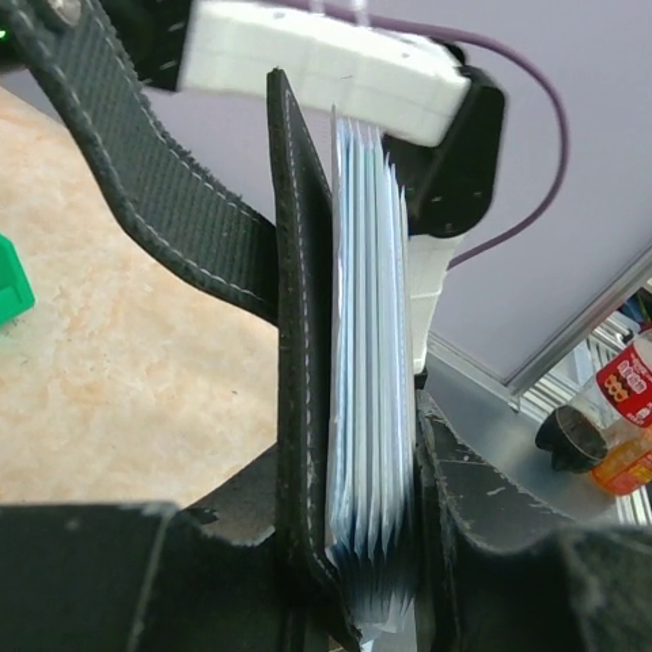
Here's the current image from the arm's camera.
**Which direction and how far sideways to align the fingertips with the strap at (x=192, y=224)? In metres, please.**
left: 0.031 m

